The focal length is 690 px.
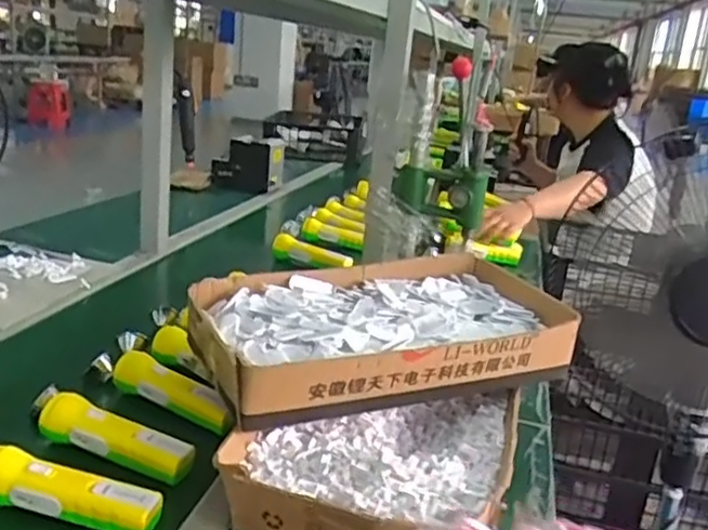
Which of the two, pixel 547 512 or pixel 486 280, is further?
pixel 486 280

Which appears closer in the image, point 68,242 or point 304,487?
point 304,487

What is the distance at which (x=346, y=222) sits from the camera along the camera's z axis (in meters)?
1.73

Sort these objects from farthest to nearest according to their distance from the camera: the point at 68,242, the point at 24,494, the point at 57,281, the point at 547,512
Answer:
the point at 68,242
the point at 57,281
the point at 547,512
the point at 24,494

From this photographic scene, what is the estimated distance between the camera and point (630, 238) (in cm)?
176.7

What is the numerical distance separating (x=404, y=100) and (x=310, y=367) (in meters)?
0.69

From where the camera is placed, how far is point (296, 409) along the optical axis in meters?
0.69

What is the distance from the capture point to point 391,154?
48.92 inches

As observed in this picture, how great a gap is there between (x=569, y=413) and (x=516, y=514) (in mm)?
1003

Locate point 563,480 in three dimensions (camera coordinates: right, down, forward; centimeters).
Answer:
(50.3, 51.9, 166.6)

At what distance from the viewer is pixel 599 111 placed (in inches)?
72.21

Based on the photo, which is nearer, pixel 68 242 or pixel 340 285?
pixel 340 285

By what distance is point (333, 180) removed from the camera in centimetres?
291.8

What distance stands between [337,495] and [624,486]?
124.1 cm

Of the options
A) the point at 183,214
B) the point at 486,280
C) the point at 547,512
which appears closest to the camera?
the point at 547,512

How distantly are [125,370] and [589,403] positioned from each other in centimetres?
119.6

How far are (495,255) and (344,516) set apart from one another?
1.07 m

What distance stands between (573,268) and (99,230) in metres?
1.01

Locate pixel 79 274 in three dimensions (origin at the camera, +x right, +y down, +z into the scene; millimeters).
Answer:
(-496, 17, 1253)

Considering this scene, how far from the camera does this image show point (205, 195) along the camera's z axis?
2.12 metres

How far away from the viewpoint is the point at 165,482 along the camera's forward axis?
2.319ft

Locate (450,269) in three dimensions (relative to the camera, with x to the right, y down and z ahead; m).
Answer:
(0.135, 0.007, 0.965)

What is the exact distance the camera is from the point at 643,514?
1.65 m
